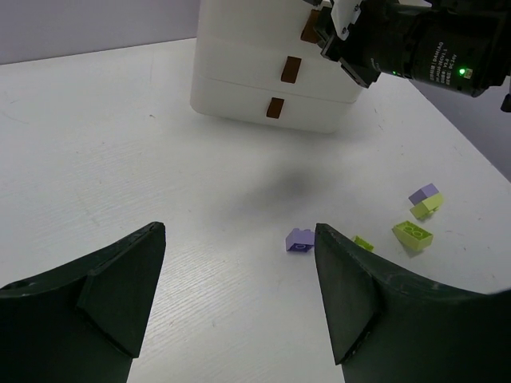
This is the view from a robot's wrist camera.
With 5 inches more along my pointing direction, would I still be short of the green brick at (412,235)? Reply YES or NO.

YES.

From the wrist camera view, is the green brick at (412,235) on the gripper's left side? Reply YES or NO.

NO.

